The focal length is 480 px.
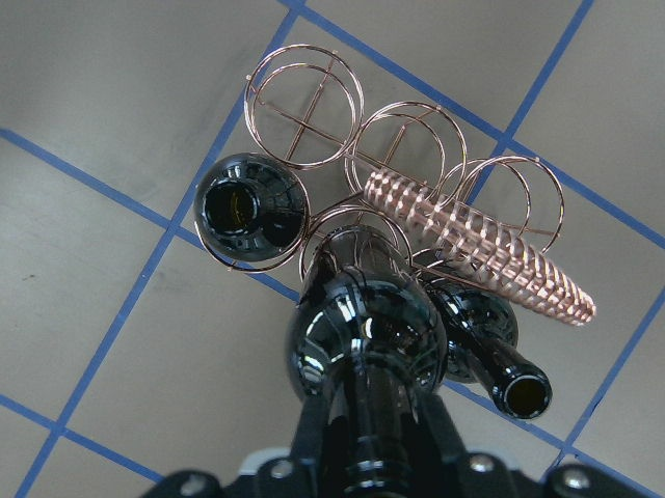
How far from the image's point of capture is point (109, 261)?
1.533 feet

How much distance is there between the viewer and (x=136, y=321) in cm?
47.7

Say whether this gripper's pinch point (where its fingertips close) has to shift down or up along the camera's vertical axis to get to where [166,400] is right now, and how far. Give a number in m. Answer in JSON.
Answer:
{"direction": "down", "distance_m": 0.099}

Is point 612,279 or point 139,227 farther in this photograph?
point 612,279

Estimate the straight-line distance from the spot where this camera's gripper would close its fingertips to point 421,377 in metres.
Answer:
0.04

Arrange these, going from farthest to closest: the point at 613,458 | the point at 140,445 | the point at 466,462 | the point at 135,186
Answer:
1. the point at 613,458
2. the point at 140,445
3. the point at 135,186
4. the point at 466,462

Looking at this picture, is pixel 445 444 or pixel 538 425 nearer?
pixel 445 444

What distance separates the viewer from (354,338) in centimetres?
19.3

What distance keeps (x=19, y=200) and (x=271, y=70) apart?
10.64 inches

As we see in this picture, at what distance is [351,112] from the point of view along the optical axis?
46.1 centimetres

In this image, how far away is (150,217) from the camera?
18.26 inches

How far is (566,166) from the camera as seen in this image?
0.48 m

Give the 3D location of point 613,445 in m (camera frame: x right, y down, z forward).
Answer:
(0.302, 0.220, 0.525)

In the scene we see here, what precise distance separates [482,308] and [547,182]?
0.727ft

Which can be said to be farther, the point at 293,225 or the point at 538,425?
the point at 538,425

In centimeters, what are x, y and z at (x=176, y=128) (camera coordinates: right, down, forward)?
(-15.3, -11.2, 45.4)

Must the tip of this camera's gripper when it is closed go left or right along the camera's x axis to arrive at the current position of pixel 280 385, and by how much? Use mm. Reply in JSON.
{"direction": "left", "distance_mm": 71}

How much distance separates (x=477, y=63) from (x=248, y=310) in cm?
32.9

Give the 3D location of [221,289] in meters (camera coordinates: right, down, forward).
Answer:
(-0.116, 0.044, 0.477)

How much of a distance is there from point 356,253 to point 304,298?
0.167ft

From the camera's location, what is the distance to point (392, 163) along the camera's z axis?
1.540 ft

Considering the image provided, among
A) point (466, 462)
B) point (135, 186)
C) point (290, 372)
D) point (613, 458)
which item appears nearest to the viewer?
point (466, 462)

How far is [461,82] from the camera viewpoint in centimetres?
46.3

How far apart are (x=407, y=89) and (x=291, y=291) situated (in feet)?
0.74

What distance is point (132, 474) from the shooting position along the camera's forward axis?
0.50m

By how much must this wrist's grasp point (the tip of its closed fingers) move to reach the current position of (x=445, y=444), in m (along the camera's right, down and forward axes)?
(0.016, -0.010, -0.040)

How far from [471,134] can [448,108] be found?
0.111ft
